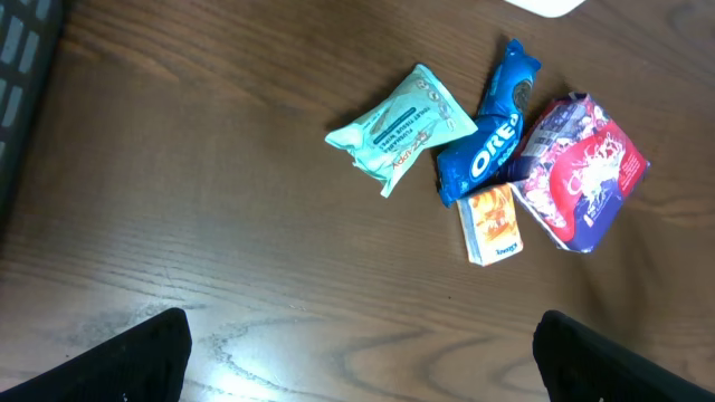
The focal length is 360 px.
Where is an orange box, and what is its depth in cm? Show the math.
Pixel: (493, 238)
Opposite edges: (482, 191), (498, 261)
Size in the image = √((498 − 482)² + (261 − 191)²) = 72 px
Real size ≈ 7.3 cm
Distance from the camera = focal length × real size ÷ size in the image = 360 × 7.3 ÷ 72 = 36.5 cm
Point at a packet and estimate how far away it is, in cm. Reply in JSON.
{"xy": [418, 121], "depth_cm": 31.9}
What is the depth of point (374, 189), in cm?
35.6
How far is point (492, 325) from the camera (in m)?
0.40
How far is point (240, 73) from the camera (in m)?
0.31
